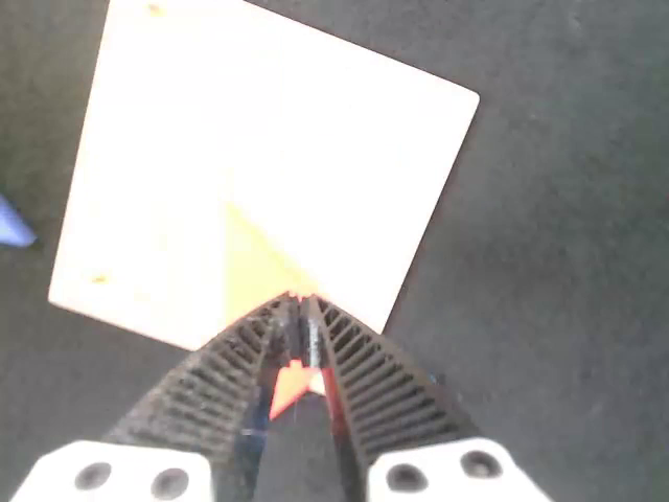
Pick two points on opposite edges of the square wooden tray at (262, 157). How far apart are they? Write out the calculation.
Actual span ~ 12.7 cm
Opposite edges: (83, 131), (419, 244)
Span in the image = sqrt((419 - 83)**2 + (244 - 131)**2) = 354 px
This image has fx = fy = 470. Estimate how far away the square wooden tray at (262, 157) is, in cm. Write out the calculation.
Depth = focal length * actual span / span in the image = 470 * 12.7 / 354 = 16.9 cm
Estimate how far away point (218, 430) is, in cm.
8.4
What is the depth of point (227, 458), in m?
0.079
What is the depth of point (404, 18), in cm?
16.3
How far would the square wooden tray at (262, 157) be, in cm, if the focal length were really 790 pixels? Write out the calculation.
Depth = focal length * actual span / span in the image = 790 * 12.7 / 354 = 28.3 cm
